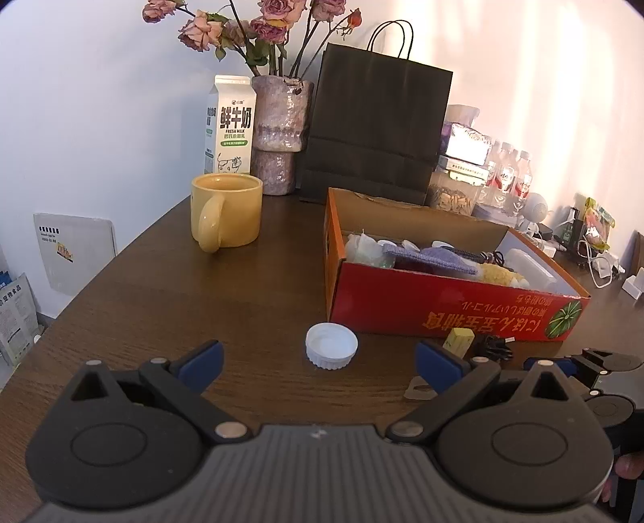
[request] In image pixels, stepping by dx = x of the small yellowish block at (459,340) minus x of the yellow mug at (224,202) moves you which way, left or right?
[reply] Right.
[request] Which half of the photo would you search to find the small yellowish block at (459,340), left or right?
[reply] Right.
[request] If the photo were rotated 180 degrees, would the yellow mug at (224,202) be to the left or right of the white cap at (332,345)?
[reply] Right.
